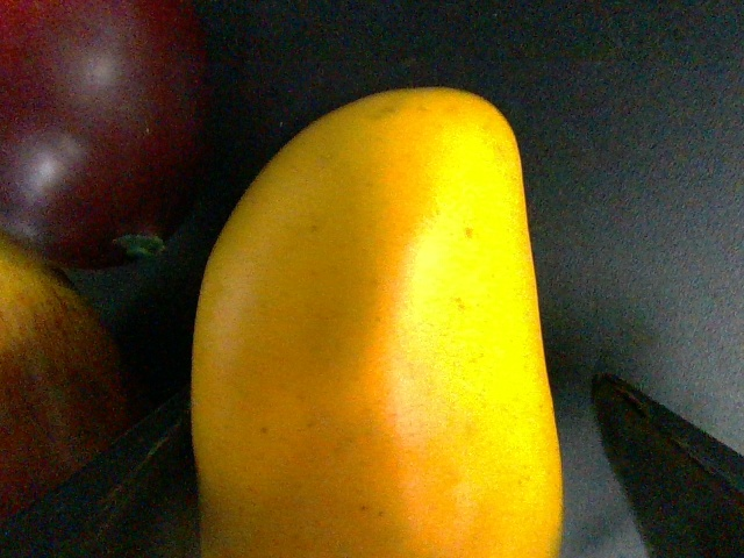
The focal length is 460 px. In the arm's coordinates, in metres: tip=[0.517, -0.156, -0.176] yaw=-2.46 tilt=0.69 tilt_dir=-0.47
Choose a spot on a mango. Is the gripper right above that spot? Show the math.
Mango: pixel (372, 337)
Going straight down, the gripper lands at: (408, 388)
Error right in the image ≈ 0.005 m (as if seen from straight overhead; perspective puts the point's pixel left of the landing spot)
Error up in the image ≈ 0.011 m
Image right, in the arm's axes = (cos(yaw), sin(yaw)) = (cos(-2.46), sin(-2.46)) = (-0.777, -0.630)
Image up, in the arm's axes = (-sin(yaw), cos(yaw)) = (0.630, -0.777)
Move = error right · image right + error up · image up = 0.005 · (-0.777, -0.630) + 0.011 · (0.630, -0.777) = (0.003, -0.012) m
New position = tip + move = (0.517, -0.156) + (0.003, -0.012) = (0.520, -0.168) m
Distance to move = √(0.003² + (-0.012)²) = 0.012 m
Lined up (within 0.02 m)? 0.012 < 0.02, so yes
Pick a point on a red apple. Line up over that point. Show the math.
Red apple: pixel (94, 117)
Going straight down, the gripper lands at: (408, 388)
Error right in the image ≈ -0.037 m
Error up in the image ≈ 0.044 m
Image right, in the arm's axes = (cos(yaw), sin(yaw)) = (cos(-2.46), sin(-2.46)) = (-0.777, -0.630)
Image up, in the arm's axes = (-sin(yaw), cos(yaw)) = (0.630, -0.777)
Move = error right · image right + error up · image up = -0.037 · (-0.777, -0.630) + 0.044 · (0.630, -0.777) = (0.056, -0.011) m
New position = tip + move = (0.517, -0.156) + (0.056, -0.011) = (0.573, -0.167) m
Distance to move = √(0.056² + (-0.011)²) = 0.057 m
Lined up before the move (within 0.02 m)? 0.057 ≥ 0.02, so no
